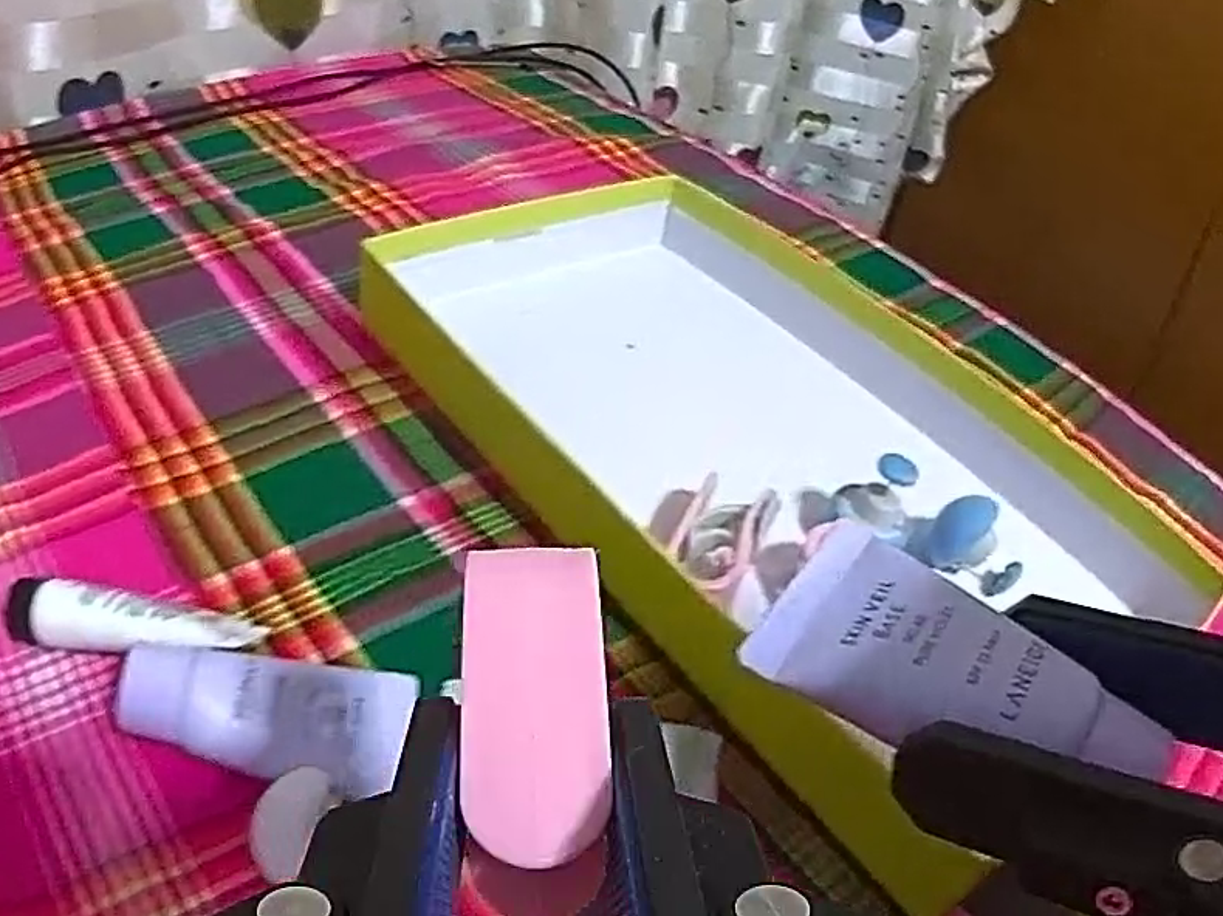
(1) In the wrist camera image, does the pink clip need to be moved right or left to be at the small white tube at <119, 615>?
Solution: left
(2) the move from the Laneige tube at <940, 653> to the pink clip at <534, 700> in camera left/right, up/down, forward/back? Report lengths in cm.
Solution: left: 6.3 cm, down: 0.0 cm, back: 2.3 cm
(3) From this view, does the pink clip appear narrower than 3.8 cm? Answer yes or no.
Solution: yes
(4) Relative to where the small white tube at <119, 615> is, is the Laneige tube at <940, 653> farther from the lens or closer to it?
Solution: closer
